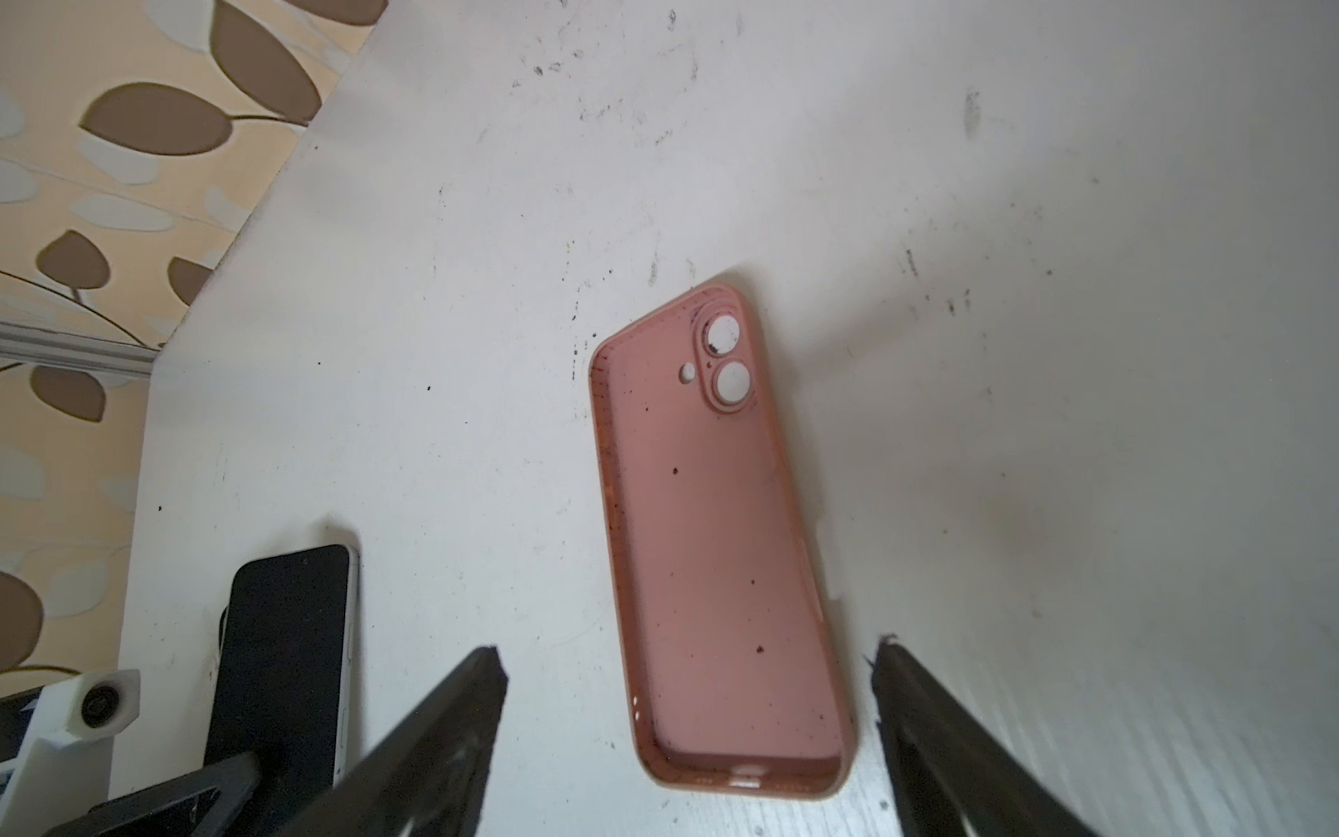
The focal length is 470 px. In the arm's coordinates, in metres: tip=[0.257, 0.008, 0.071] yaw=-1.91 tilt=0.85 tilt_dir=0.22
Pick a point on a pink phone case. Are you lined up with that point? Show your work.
Pink phone case: at (736, 702)
Going straight down, the gripper lands at: (784, 619)
Offset right in the image ~ -0.018 m
Offset up in the image ~ -0.025 m
Image right, in the arm's axes = (cos(yaw), sin(yaw)) = (cos(-1.91), sin(-1.91)) = (-0.333, -0.943)
Image up, in the arm's axes = (-sin(yaw), cos(yaw)) = (0.943, -0.333)
Move = offset right * image right + offset up * image up = -0.018 * (-0.333, -0.943) + (-0.025) * (0.943, -0.333) = (-0.018, 0.025) m
New position = tip + move = (0.257, 0.008) + (-0.018, 0.025) = (0.239, 0.033) m
Length of the move = sqrt((-0.018)**2 + 0.025**2) = 0.031 m
Lined up (within 0.02 m)? 0.031 >= 0.02, so no
